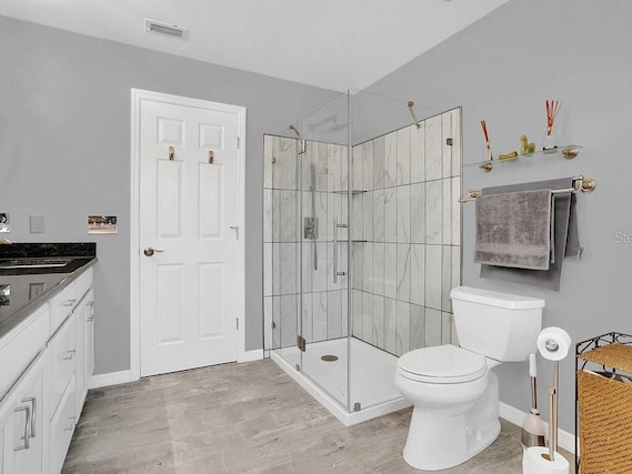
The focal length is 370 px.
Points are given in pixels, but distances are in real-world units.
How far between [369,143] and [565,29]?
49.5 inches

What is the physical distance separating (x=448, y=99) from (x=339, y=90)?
4.21 ft

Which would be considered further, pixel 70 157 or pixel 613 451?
pixel 70 157

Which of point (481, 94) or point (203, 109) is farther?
point (203, 109)

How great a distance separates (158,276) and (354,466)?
1.90 metres

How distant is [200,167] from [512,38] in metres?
2.26

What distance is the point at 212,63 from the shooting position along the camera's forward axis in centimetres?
293

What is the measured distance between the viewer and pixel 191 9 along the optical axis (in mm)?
2234

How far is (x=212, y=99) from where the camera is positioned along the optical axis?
9.63 ft

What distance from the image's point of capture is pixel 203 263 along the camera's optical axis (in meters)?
2.93

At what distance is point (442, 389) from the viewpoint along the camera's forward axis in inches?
63.5

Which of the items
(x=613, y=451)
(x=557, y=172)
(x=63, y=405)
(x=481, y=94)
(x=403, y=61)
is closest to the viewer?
(x=613, y=451)

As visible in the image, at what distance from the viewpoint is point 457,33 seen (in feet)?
7.86

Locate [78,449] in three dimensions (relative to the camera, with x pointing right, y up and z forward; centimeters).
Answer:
(-118, -106, 187)

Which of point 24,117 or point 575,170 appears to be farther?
point 24,117

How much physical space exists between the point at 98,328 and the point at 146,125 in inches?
58.2

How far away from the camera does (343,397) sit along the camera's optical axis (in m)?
2.21

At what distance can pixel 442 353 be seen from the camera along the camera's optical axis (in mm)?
1880

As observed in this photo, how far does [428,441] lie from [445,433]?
9 cm

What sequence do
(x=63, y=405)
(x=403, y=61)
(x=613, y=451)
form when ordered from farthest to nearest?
(x=403, y=61) → (x=63, y=405) → (x=613, y=451)

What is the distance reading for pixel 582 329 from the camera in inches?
68.7

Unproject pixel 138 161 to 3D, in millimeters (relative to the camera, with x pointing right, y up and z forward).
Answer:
(-1281, 545, 2697)

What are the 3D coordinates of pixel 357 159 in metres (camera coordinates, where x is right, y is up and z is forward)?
(0.28, 0.53, 2.49)
